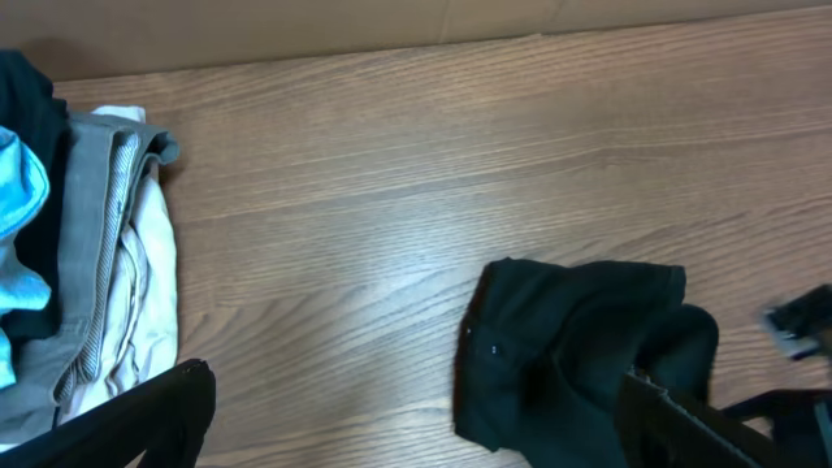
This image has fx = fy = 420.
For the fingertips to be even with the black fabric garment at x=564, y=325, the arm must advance 25 cm.
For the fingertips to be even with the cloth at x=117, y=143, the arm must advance 25 cm.
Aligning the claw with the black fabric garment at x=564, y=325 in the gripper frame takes 14 cm right and 18 cm down.
